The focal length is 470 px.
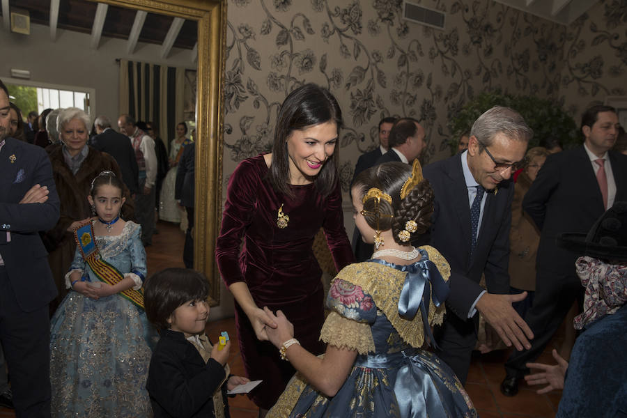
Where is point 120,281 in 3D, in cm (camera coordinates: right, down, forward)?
(-93, 35, 227)

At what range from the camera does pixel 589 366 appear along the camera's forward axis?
119 cm

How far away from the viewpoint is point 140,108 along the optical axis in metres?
3.21

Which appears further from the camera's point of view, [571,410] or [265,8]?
[265,8]

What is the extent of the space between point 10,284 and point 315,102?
4.85ft

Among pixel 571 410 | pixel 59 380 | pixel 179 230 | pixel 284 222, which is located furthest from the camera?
pixel 179 230

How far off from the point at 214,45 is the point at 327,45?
1073 millimetres

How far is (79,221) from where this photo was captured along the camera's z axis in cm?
264

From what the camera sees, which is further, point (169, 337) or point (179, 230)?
point (179, 230)

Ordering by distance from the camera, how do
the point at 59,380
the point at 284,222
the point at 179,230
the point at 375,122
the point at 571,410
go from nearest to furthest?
the point at 571,410 < the point at 284,222 < the point at 59,380 < the point at 179,230 < the point at 375,122

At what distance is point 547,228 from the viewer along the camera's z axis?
9.80 feet

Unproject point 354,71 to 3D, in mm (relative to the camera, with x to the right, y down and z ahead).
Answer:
(376, -1248, 4234)

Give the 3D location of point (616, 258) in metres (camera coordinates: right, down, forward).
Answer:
(0.87, 0.14, 1.34)

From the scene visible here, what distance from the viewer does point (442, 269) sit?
4.95 feet

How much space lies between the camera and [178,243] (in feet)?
11.8

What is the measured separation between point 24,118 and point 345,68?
2.53 m

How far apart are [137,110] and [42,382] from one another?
1846 millimetres

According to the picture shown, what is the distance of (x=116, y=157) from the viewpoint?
311 cm

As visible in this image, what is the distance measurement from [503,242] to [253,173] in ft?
3.87

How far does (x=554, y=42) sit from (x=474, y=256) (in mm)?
5390

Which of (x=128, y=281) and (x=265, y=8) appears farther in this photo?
(x=265, y=8)

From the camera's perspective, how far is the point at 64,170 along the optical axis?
2688 mm

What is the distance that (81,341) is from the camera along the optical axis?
2.17 meters
